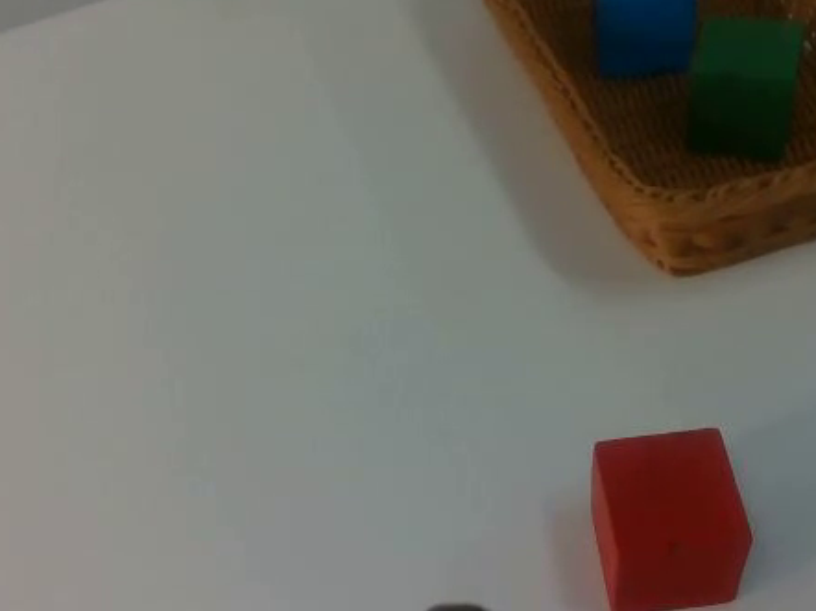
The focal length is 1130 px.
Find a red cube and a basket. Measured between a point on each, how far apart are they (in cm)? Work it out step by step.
Red cube: at (669, 521), depth ≈ 40.5 cm
Basket: at (789, 211), depth ≈ 51.7 cm
Offset in the image plane ≈ 14.4 cm
Depth offset = 51.7 − 40.5 = 11.2 cm
Total distance = √(offset in the image plane² + depth offset²) = √(14.4² + 11.2²) = 18.2 cm
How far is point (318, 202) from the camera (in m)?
0.589
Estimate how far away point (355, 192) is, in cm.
59.3
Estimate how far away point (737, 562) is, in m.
0.415
